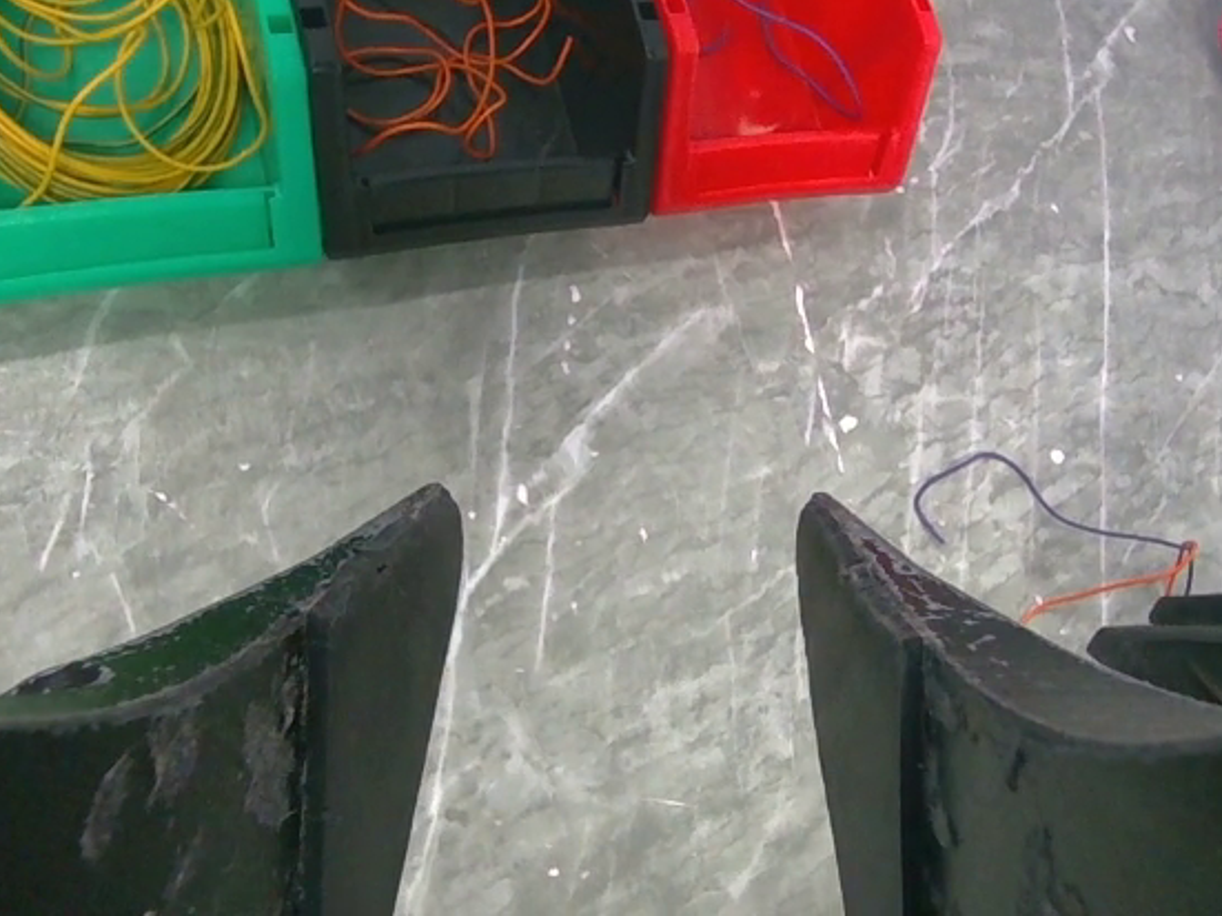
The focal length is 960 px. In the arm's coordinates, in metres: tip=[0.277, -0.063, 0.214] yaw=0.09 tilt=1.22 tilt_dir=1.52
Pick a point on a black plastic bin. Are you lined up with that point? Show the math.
Black plastic bin: pixel (566, 178)
Going straight down, the gripper lands at: (437, 602)
Gap right in the image ≈ 0.028 m
Gap up in the image ≈ 0.147 m
Image right, in the arm's axes = (cos(yaw), sin(yaw)) = (cos(0.09), sin(0.09)) = (0.996, 0.090)
Image up, in the arm's axes = (-sin(yaw), cos(yaw)) = (-0.090, 0.996)
Move = gap right × image right + gap up × image up = 0.028 × (0.996, 0.090) + 0.147 × (-0.090, 0.996) = (0.015, 0.149) m
Goal = tip + move = (0.277, -0.063) + (0.015, 0.149) = (0.292, 0.086) m
Distance to move = √(0.015² + 0.149²) = 0.150 m
Lined up (within 0.02 m)? 0.150 ≥ 0.02, so no
